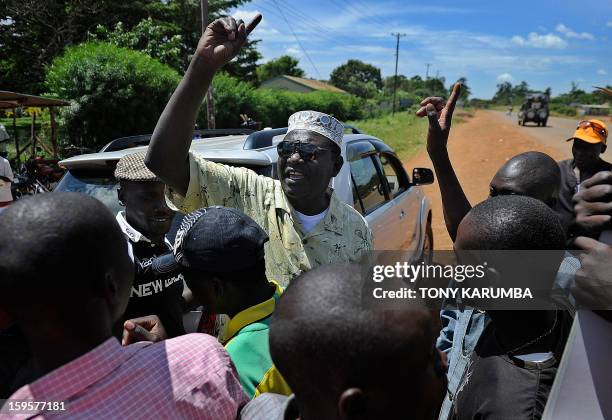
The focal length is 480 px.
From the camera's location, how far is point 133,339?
1.62 metres

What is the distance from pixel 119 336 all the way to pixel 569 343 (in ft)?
5.44

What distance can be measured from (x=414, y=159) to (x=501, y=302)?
56.1 feet

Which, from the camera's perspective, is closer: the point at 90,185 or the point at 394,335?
the point at 394,335

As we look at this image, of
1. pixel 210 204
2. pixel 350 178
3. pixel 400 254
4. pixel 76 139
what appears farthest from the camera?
pixel 76 139

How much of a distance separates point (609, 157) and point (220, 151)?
17.8m

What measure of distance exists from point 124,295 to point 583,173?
444 centimetres

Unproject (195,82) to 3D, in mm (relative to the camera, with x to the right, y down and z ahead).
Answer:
(-437, -505, 1903)

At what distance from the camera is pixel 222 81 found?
806 inches

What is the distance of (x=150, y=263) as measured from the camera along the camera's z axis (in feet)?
7.28

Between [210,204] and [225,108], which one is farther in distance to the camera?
[225,108]

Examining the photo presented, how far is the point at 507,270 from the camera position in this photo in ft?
4.75

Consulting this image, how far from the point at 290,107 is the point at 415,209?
82.1 ft

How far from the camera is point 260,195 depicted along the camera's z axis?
7.35ft

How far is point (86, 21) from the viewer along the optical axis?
2272cm

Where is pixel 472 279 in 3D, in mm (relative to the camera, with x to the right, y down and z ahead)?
(526, 220, 1521)

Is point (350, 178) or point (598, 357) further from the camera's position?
point (350, 178)

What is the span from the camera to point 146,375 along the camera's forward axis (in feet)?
3.63

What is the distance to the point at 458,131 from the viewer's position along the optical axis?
33938mm

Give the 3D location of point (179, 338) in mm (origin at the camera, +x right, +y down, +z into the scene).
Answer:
(-320, 325, 1217)

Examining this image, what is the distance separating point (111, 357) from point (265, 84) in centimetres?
5837

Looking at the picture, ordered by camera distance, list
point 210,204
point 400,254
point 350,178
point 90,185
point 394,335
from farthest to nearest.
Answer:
point 400,254
point 350,178
point 90,185
point 210,204
point 394,335

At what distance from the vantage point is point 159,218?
2334mm
